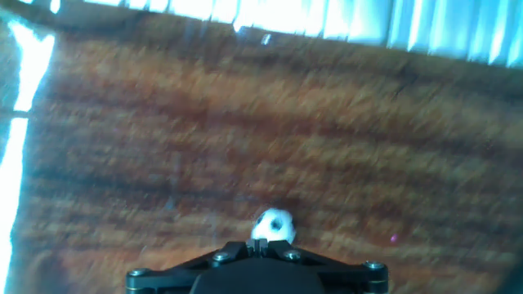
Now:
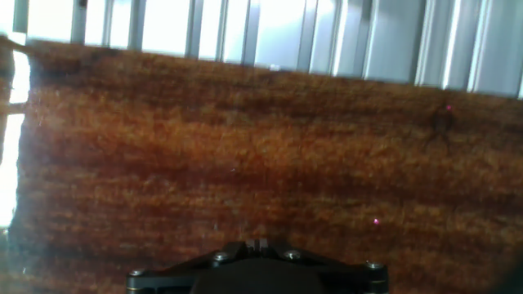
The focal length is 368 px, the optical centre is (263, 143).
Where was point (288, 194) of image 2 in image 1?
[287, 134]
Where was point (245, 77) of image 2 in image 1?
[255, 37]
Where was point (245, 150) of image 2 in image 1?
[253, 98]
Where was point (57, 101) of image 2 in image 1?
[105, 53]
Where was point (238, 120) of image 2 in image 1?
[248, 72]
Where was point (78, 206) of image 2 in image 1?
[117, 140]
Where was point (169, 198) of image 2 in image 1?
[191, 136]
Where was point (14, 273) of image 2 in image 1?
[57, 197]
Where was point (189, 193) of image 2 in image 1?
[208, 131]
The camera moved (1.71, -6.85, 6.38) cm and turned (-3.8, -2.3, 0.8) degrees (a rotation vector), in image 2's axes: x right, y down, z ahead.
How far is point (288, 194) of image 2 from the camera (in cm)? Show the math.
In image 1: (287, 134)
Lens distortion: small
With the camera's turn undone = (287, 134) rotated by (3.8, 2.3, -0.8) degrees = (302, 109)
Parallax in y = 109 - 194 = -85 px
Pixels from centre = 109 - 143 = -34 px
Depth = (focal length × move down - pixels from centre × move ahead) / parallax = (368 × (-6.85) - (-34) × 6.38) / (-85) = (-2520.8 - (-216.92)) / (-85) = -2303.88 / (-85) = 27.1 cm
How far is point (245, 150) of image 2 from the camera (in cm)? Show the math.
In image 1: (253, 98)
Lens distortion: small
With the camera's turn undone = (253, 98) rotated by (3.8, 2.3, -0.8) degrees = (267, 73)
Parallax in y = 73 - 150 = -77 px
Pixels from centre = 73 - 143 = -70 px
Depth = (focal length × move down - pixels from centre × move ahead) / parallax = (368 × (-6.85) - (-70) × 6.38) / (-77) = (-2520.8 - (-446.6)) / (-77) = -2074.2 / (-77) = 26.9 cm
